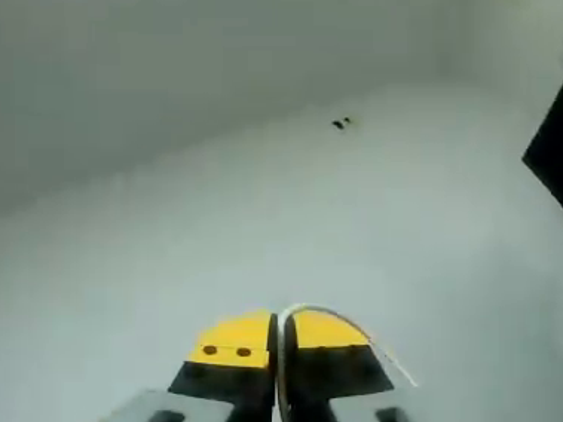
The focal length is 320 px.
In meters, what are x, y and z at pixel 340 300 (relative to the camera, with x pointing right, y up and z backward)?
(0.165, -0.253, -0.844)

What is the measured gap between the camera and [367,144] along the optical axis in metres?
1.341

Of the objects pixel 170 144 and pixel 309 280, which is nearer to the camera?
pixel 309 280

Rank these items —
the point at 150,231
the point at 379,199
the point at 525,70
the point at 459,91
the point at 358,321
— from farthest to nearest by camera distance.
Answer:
the point at 459,91 → the point at 525,70 → the point at 379,199 → the point at 150,231 → the point at 358,321

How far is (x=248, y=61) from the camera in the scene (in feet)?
3.727

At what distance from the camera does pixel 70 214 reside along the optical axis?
954mm

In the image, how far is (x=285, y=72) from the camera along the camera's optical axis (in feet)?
4.136

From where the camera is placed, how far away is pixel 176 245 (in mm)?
926

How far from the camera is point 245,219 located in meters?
1.023

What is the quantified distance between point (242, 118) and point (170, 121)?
0.326 m

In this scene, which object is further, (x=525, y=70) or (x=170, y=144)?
(x=525, y=70)

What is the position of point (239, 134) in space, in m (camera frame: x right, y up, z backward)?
(-0.182, 0.332, -1.335)

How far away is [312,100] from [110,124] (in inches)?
36.58

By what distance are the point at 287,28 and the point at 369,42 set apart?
496 mm

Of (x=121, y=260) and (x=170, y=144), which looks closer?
(x=121, y=260)

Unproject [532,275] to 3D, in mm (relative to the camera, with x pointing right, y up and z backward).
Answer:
(944, -279, -892)

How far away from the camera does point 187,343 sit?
28.51 inches

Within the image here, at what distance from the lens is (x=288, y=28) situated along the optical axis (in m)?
1.115

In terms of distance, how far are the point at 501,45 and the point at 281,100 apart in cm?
158.5

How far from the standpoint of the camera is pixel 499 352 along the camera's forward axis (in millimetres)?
710

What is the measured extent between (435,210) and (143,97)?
46.08 inches

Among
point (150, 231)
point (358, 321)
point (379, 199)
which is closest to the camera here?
point (358, 321)

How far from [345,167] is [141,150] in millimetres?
820
